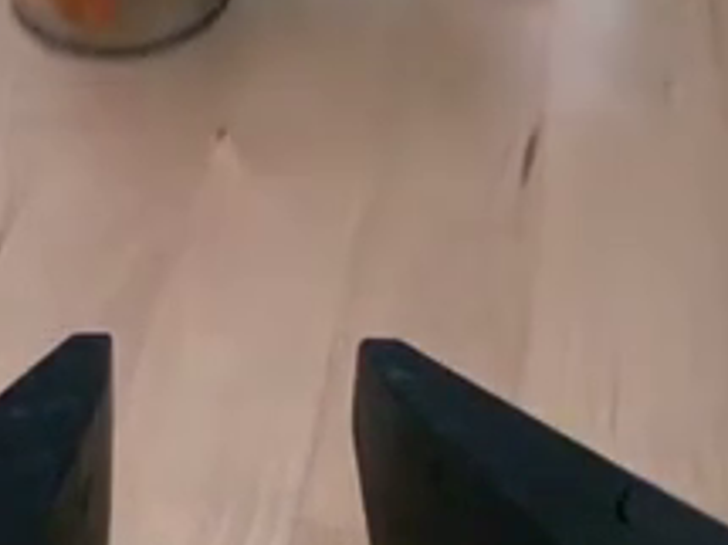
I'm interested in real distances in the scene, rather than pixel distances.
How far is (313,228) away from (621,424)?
0.091 metres

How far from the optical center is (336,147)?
322 mm

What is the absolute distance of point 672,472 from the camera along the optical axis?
26.5cm

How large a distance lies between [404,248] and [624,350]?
0.059m

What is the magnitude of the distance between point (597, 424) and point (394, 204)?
79mm

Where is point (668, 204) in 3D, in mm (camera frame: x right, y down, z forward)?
(79, -19, 315)

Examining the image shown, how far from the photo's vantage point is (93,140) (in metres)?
0.318

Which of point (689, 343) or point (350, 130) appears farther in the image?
point (350, 130)

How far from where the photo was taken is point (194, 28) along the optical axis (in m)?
0.350

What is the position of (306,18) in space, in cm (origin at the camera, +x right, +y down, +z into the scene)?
(-2.0, -8.3, 35.7)

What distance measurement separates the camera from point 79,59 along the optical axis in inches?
13.35

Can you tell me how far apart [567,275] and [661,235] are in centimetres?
2.9

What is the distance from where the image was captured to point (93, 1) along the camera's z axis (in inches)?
12.81

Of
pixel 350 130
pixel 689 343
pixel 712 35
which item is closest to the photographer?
pixel 689 343

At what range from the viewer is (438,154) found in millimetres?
322

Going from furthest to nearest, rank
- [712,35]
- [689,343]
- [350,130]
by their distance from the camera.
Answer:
1. [712,35]
2. [350,130]
3. [689,343]

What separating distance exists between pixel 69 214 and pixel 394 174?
0.092 m

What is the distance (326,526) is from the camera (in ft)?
0.820

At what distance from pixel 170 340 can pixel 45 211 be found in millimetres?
57

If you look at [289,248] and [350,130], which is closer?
[289,248]

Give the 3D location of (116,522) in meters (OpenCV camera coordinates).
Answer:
(-0.056, 0.056, 0.246)

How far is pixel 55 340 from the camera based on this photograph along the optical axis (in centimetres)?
27.4
